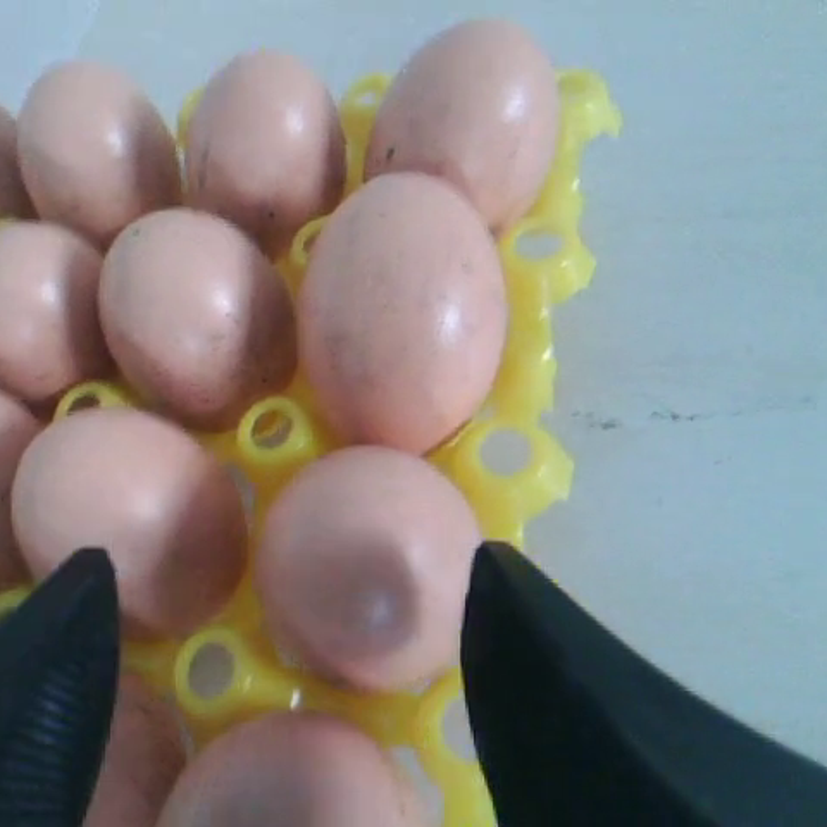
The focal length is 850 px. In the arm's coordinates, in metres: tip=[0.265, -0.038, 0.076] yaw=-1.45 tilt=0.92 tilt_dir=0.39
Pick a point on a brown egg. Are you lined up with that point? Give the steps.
Brown egg: pixel (402, 314)
Where the gripper would land if lowered vertically: (333, 643)
Gap right in the image ≈ 0.017 m
Gap up in the image ≈ 0.055 m
Image right, in the arm's axes = (cos(yaw), sin(yaw)) = (cos(-1.45), sin(-1.45)) = (0.121, -0.993)
Image up, in the arm's axes = (-sin(yaw), cos(yaw)) = (0.993, 0.121)
Move = gap right × image right + gap up × image up = 0.017 × (0.121, -0.993) + 0.055 × (0.993, 0.121) = (0.057, -0.010) m
Target = tip + move = (0.265, -0.038) + (0.057, -0.010) = (0.322, -0.048) m
Length of the move = √(0.057² + (-0.010)²) = 0.058 m
Lined up (within 0.02 m)? 0.058 ≥ 0.02, so no
